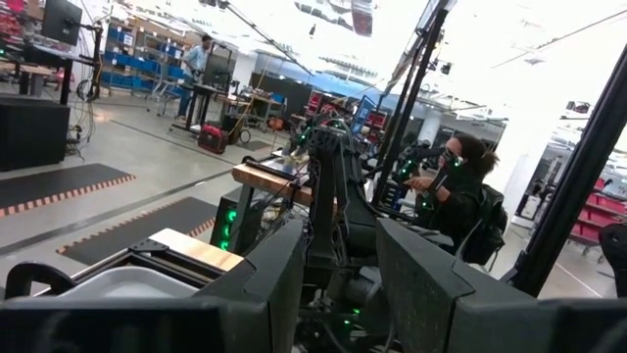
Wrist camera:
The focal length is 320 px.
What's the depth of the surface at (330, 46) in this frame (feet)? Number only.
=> 17.3
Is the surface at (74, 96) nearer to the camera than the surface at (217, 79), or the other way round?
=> surface at (74, 96)
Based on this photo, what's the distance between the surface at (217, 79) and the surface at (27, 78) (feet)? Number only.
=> 9.2
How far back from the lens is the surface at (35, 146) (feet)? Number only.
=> 9.1
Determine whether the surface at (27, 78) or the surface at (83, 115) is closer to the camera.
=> surface at (27, 78)
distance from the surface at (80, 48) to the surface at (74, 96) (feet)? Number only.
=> 1.9
